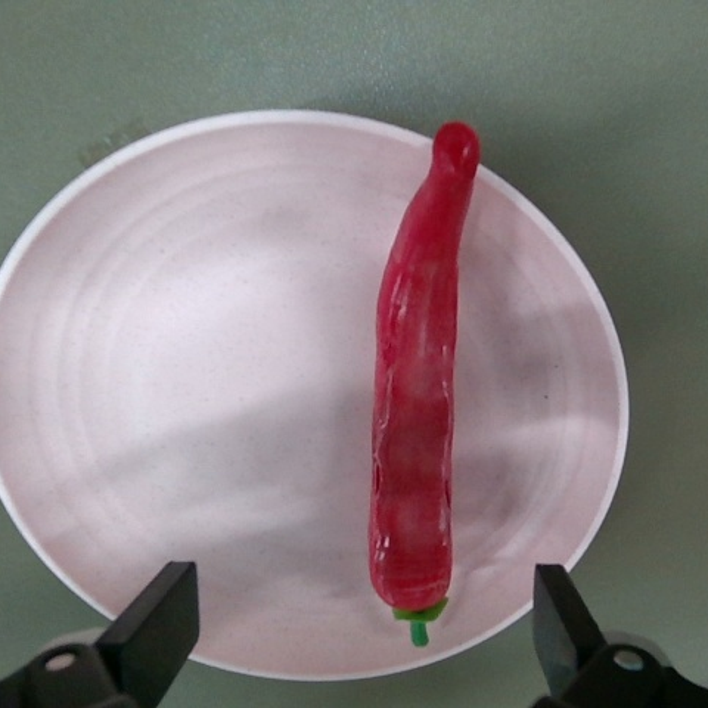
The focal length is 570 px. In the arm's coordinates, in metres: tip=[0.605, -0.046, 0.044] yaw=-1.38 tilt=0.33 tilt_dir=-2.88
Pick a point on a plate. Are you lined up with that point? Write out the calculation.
Plate: pixel (174, 353)
Where the gripper would land: (370, 532)
Gap right in the image ≈ -0.063 m
Gap up in the image ≈ 0.051 m
Image right, in the arm's axes = (cos(yaw), sin(yaw)) = (cos(-1.38), sin(-1.38)) = (0.190, -0.982)
Image up, in the arm's axes = (-sin(yaw), cos(yaw)) = (0.982, 0.190)
Move = gap right · image right + gap up · image up = -0.063 · (0.190, -0.982) + 0.051 · (0.982, 0.190) = (0.038, 0.072) m
Goal = tip + move = (0.605, -0.046) + (0.038, 0.072) = (0.643, 0.026) m
Length of the move = √(0.038² + 0.072²) = 0.081 m
Lined up (within 0.02 m)? 0.081 ≥ 0.02, so no
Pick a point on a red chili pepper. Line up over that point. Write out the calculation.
Red chili pepper: pixel (418, 303)
Where the gripper would land: (370, 532)
Gap right in the image ≈ 0.017 m
Gap up in the image ≈ 0.075 m
Image right, in the arm's axes = (cos(yaw), sin(yaw)) = (cos(-1.38), sin(-1.38)) = (0.190, -0.982)
Image up, in the arm's axes = (-sin(yaw), cos(yaw)) = (0.982, 0.190)
Move = gap right · image right + gap up · image up = 0.017 · (0.190, -0.982) + 0.075 · (0.982, 0.190) = (0.077, -0.002) m
Goal = tip + move = (0.605, -0.046) + (0.077, -0.002) = (0.682, -0.048) m
Length of the move = √(0.077² + (-0.002)²) = 0.077 m
Lined up already (within 0.02 m)? 0.077 ≥ 0.02, so no
